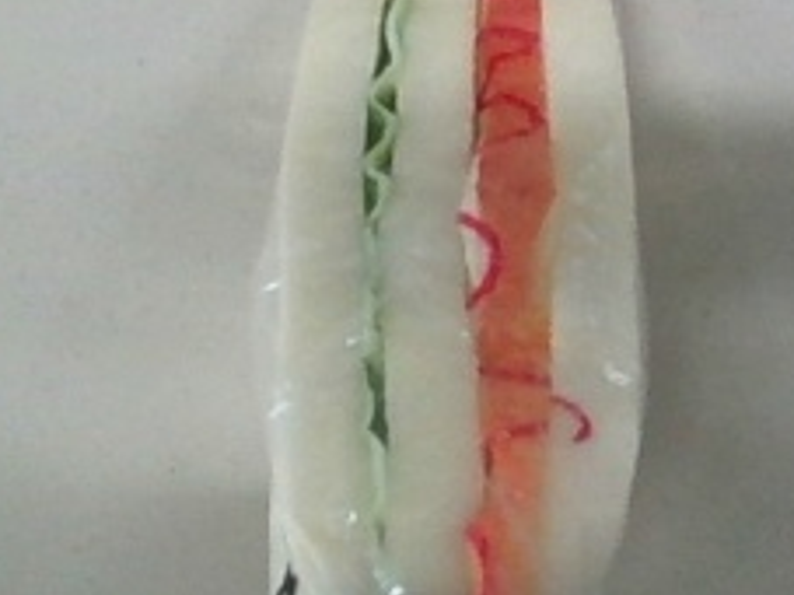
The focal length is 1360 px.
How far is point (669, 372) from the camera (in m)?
0.24
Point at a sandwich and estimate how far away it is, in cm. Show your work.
Location: (456, 523)
Endpoints: (271, 488), (631, 481)
Size in the image = sqrt((631 - 271)^2 + (488 - 481)^2) = 360 px
Real size: about 4.6 cm
Depth = focal length * real size / size in the image = 1360 * 4.6 / 360 = 17.4 cm
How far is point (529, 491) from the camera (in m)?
0.17
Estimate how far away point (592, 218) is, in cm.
19.1
